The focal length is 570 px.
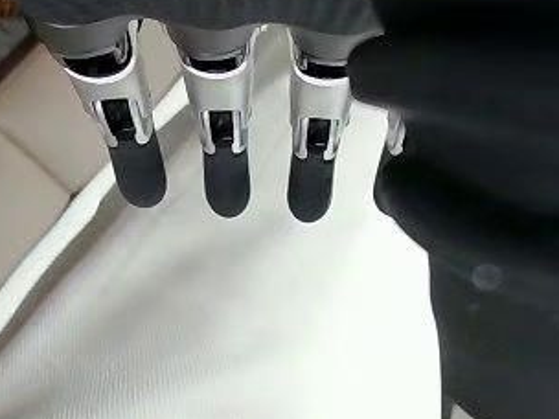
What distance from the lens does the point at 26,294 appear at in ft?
1.276

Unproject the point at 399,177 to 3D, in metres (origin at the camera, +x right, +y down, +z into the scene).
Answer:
(0.014, -0.004, 0.072)

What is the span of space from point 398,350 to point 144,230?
0.652 ft

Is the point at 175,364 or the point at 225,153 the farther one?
the point at 175,364

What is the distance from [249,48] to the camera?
15.7cm

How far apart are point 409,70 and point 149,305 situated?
319 millimetres

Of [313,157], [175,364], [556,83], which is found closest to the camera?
[556,83]

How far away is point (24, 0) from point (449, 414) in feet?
0.294

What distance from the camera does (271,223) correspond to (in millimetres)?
393

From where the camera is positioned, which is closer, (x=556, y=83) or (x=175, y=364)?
(x=556, y=83)

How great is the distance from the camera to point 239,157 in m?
0.184

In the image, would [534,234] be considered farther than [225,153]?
No

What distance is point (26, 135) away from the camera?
42.8cm

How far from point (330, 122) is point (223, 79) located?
0.030 metres

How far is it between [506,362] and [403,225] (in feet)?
0.066

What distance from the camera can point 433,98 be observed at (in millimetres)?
62

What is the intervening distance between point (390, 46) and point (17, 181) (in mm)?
396

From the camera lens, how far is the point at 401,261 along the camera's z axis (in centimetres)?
42.4

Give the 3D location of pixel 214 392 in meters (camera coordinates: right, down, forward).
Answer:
(-0.037, 0.104, 0.319)

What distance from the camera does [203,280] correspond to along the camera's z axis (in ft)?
1.208

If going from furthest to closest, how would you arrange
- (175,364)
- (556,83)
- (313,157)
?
(175,364)
(313,157)
(556,83)

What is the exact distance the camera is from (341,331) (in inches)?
14.66

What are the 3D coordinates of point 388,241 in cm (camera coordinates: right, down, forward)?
(7.9, 2.4, 41.9)
